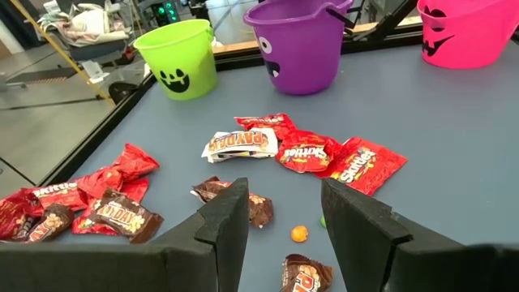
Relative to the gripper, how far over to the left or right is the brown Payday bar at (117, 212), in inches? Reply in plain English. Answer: With respect to the gripper tips, the lateral displacement of the brown Payday bar at (117, 212) is 6.7 in to the left.
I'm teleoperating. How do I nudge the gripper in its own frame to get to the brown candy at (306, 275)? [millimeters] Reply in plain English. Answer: The fingertips will meet the brown candy at (306, 275) after a gripper-frame move of 24 mm to the right, 104 mm down and 59 mm forward.
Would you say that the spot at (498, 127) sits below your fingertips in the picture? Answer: No.
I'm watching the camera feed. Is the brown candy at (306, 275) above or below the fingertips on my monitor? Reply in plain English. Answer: In the image, the brown candy at (306, 275) is below the fingertips.
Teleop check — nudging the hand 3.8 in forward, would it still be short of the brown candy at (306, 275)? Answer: no
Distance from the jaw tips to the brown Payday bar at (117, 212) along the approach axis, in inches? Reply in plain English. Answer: The forward distance from the fingertips along the gripper's axis to the brown Payday bar at (117, 212) is 6.0 in.
